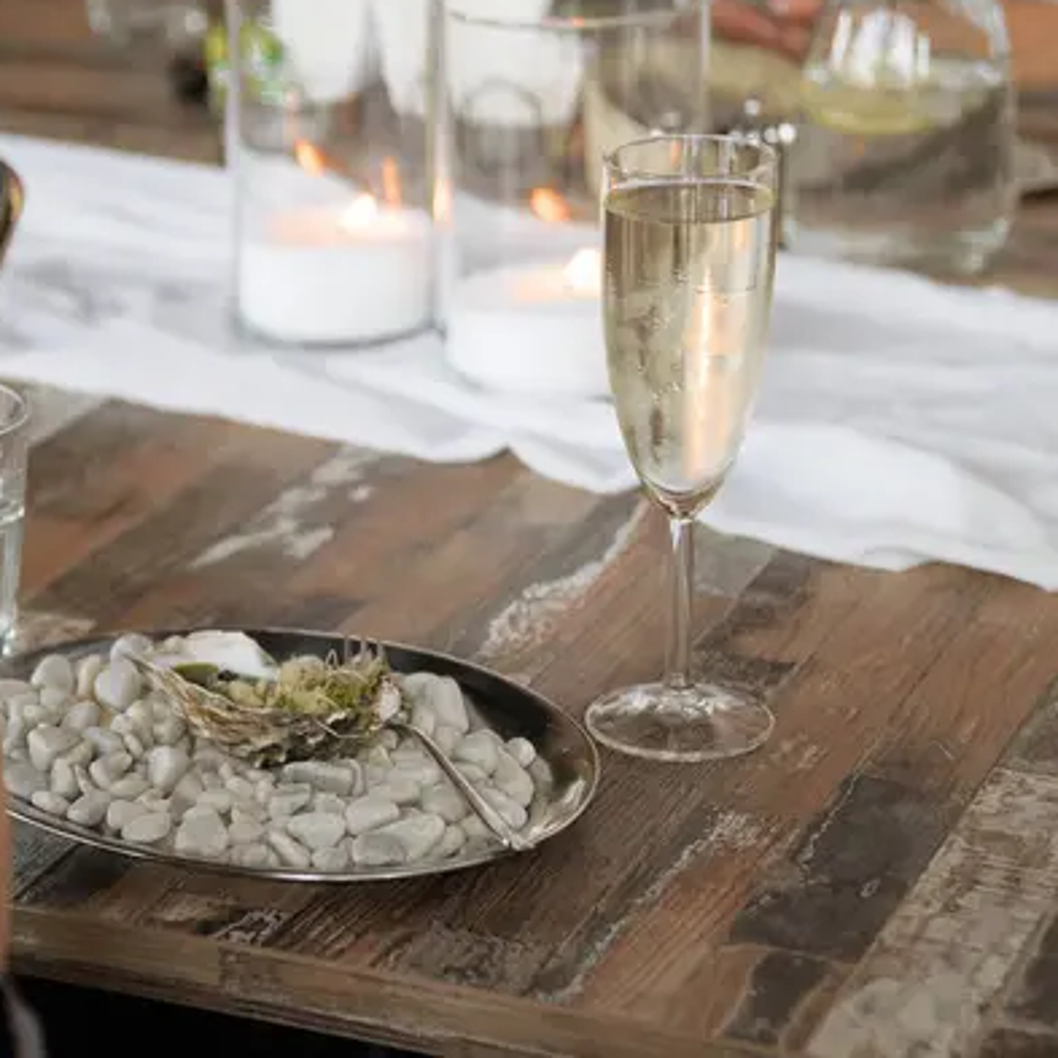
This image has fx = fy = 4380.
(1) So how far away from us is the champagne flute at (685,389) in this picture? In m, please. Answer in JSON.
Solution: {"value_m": 1.334}
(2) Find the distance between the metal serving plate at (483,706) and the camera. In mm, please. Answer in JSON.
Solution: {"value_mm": 1327}
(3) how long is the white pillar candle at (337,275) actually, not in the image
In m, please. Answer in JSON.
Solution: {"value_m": 0.074}
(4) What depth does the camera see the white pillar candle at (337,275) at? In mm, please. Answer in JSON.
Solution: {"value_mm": 1704}
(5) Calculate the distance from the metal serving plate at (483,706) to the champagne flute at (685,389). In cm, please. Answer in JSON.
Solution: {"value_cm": 11.5}
